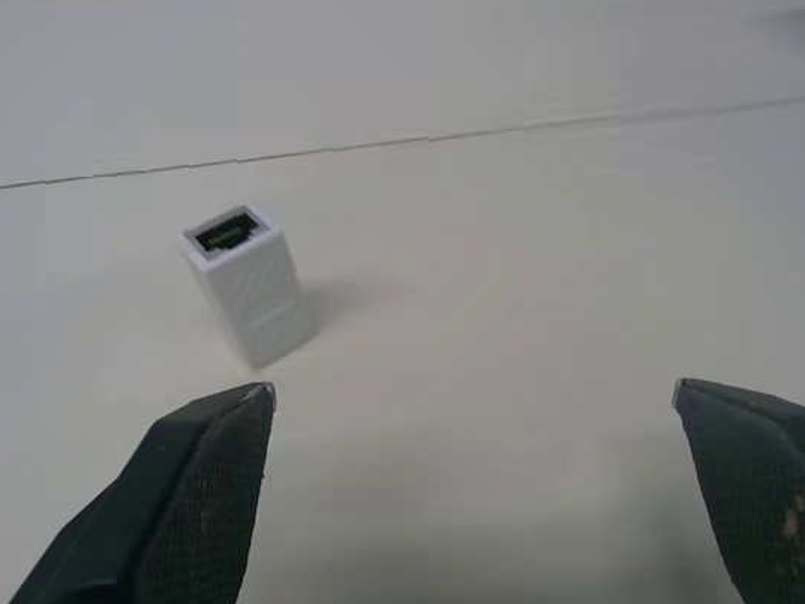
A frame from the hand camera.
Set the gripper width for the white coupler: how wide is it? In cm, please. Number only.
2.2
